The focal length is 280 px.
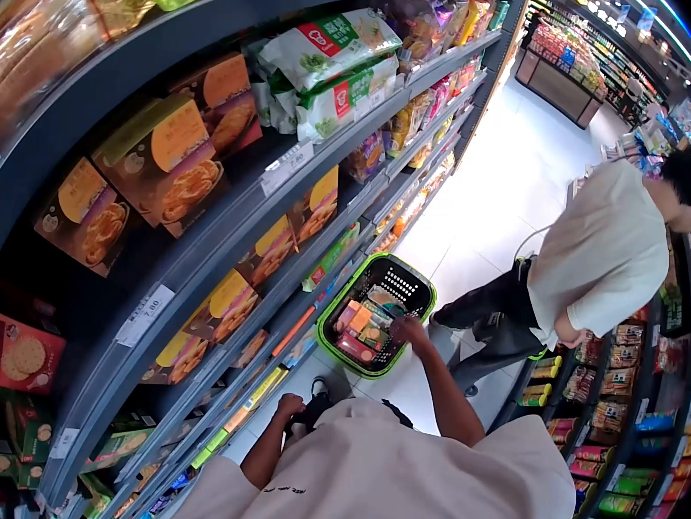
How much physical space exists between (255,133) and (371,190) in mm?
411

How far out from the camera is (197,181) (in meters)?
0.295

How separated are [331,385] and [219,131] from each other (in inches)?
55.97

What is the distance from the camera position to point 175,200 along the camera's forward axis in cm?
28.3

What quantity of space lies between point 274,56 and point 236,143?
0.152 meters

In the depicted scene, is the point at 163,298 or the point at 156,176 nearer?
the point at 156,176

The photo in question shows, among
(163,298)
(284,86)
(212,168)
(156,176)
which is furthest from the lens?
(284,86)

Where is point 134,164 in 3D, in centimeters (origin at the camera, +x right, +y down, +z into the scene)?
(-20.8, -9.6, 20.1)

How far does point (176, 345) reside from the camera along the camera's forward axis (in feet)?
1.294

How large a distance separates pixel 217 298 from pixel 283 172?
0.230m

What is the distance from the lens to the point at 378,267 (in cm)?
133.5

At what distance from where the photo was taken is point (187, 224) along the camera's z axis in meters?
0.322

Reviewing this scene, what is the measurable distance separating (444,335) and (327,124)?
1.523 m

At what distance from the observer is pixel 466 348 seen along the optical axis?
154.6cm

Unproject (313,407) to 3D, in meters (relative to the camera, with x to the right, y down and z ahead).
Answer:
(-0.159, 0.769, 1.273)

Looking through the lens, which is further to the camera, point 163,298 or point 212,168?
point 212,168

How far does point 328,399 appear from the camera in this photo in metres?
1.373

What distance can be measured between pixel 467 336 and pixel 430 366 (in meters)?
1.191

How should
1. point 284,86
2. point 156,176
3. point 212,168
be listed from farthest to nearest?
point 284,86, point 212,168, point 156,176

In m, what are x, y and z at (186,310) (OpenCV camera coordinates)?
(-0.203, 0.065, 0.304)

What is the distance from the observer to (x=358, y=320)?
54.68 inches

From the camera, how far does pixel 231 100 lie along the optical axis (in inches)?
12.20
